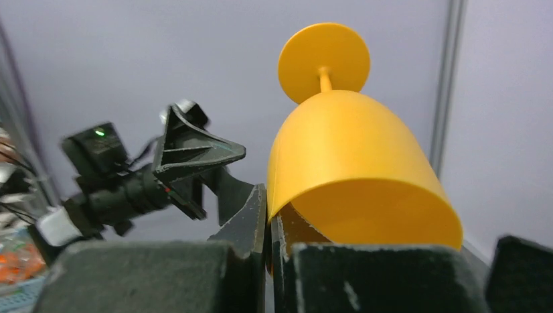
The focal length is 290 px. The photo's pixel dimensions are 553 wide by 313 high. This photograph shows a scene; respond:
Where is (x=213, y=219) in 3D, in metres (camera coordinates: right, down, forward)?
(-0.172, 0.172, 0.790)

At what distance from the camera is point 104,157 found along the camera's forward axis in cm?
32.4

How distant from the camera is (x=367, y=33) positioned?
2.256ft

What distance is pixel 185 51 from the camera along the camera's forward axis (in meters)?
0.616

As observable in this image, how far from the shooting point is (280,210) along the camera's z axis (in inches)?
4.04

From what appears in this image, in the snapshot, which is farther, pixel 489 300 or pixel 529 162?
pixel 529 162

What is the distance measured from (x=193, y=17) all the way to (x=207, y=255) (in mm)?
657

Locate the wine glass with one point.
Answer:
[351,155]

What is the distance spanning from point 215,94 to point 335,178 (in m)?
0.609

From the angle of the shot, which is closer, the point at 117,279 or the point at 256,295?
the point at 117,279

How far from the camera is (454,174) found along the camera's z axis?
2.687ft

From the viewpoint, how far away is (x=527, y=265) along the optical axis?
18.90 inches

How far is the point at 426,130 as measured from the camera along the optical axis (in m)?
0.829

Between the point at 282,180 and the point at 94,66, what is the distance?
639 mm

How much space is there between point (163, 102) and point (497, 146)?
779mm

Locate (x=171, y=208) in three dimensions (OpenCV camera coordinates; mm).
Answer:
(-274, 135, 750)

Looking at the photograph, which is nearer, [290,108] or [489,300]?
[489,300]

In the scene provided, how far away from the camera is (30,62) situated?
1.823 feet
